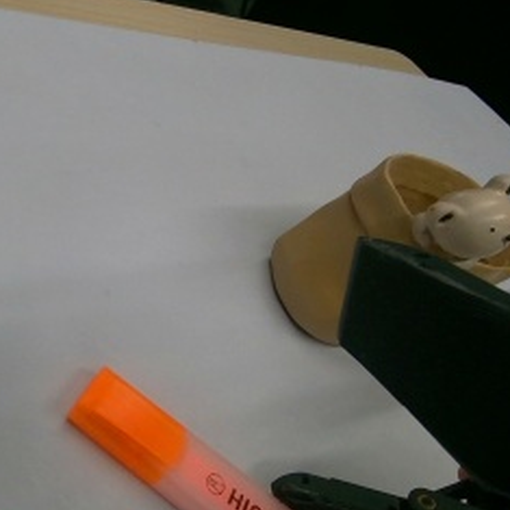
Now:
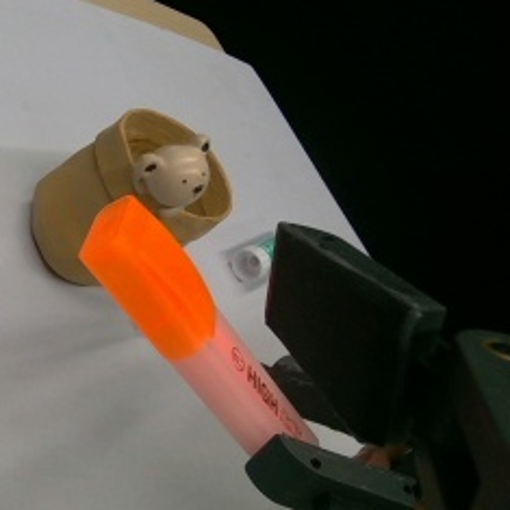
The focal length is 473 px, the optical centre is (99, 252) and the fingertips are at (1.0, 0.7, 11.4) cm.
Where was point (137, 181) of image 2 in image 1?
[420, 232]
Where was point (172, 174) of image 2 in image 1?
[474, 223]
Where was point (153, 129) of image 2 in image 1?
[409, 173]
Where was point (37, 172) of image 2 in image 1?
[275, 228]
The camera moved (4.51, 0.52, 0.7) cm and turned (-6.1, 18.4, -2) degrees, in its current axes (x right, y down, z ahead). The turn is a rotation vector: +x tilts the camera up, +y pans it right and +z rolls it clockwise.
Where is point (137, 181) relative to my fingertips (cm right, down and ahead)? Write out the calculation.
In image 1: (420, 232)
Lens distortion: small
Corrected for the turn = (420, 232) rotated by (6.1, -18.4, 2) degrees = (235, 195)
Parallax in x = 235 - 137 = 98 px
Pixels from centre = 235 - 99 = 136 px
Depth = (focal length · move right - pixels from centre · move ahead) / parallax = (473 · 4.51 - 136 · 0.7) / 98 = (2133.23 - 95.2) / 98 = 2038.03 / 98 = 20.8 cm
Right of the camera = (x - centre x) · depth / focal length = (137 - 99) · 20.8 / 473 = 1.7 cm
Down from the camera = (y - centre y) · depth / focal length = (181 - 252) · 20.8 / 473 = -3.1 cm
From the fingertips = (right, down, depth) - fingertips = (1.7, -3.1, 20.8) - (1.0, 0.7, 11.4) = (0.7, -3.8, 9.4) cm
If I closed now, would that point be between the fingertips? no
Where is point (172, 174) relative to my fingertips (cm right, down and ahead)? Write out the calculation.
In image 1: (474, 223)
Lens distortion: small
Corrected for the turn = (474, 223) rotated by (6.1, -18.4, 2) degrees = (275, 189)
Parallax in x = 275 - 172 = 103 px
Pixels from centre = 275 - 99 = 176 px
Depth = (focal length · move right - pixels from centre · move ahead) / parallax = (473 · 4.51 - 176 · 0.7) / 103 = (2133.23 - 123.2) / 103 = 2010.03 / 103 = 19.5 cm
Right of the camera = (x - centre x) · depth / focal length = (172 - 99) · 19.5 / 473 = 3.0 cm
Down from the camera = (y - centre y) · depth / focal length = (174 - 252) · 19.5 / 473 = -3.2 cm
From the fingertips = (right, down, depth) - fingertips = (3.0, -3.2, 19.5) - (1.0, 0.7, 11.4) = (2.0, -3.9, 8.1) cm
If I closed now, would that point be between the fingertips? no
